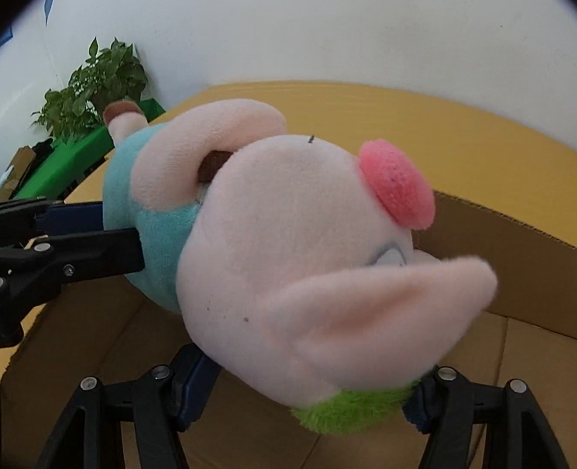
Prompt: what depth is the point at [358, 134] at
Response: 32.5 centimeters

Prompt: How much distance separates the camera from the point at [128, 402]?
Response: 6.2 centimeters

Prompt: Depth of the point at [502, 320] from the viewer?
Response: 12.1 centimeters

